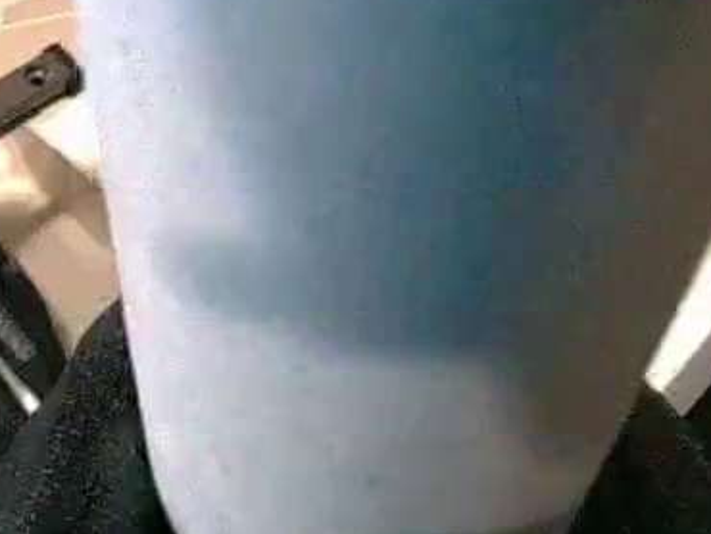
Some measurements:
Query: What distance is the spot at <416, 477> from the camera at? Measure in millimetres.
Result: 60 millimetres
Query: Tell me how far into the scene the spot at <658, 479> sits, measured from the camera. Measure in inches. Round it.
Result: 3 inches
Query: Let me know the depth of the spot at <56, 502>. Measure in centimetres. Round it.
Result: 7 centimetres
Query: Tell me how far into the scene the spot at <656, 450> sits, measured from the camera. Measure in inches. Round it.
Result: 3 inches
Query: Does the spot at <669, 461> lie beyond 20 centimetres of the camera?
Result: No
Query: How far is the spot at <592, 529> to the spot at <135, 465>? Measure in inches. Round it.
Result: 2 inches
